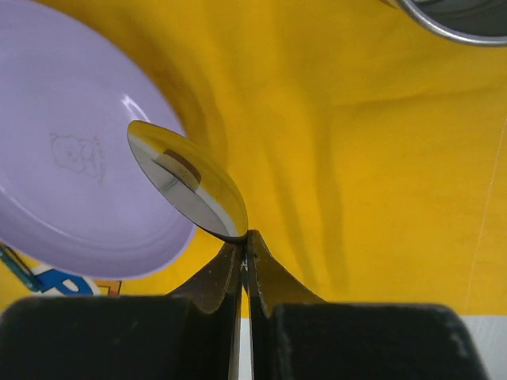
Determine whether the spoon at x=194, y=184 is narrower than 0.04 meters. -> Yes
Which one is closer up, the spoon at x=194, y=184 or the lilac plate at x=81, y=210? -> The spoon
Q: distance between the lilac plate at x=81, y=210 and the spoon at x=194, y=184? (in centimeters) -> 17.7 centimeters
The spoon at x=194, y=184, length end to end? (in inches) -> 2.4 inches
